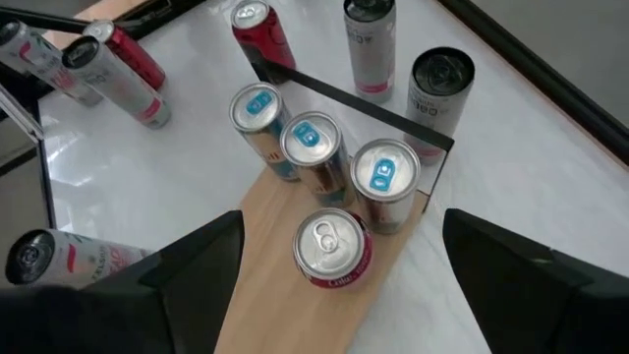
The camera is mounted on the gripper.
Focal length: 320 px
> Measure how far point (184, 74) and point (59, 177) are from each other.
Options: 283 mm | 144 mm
283 mm
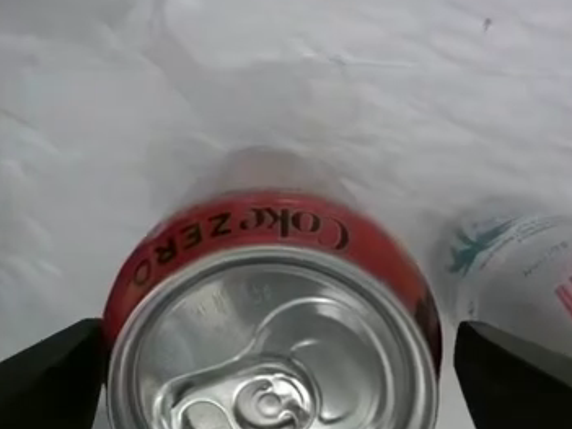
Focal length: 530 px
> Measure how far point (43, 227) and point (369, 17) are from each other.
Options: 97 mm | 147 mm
147 mm
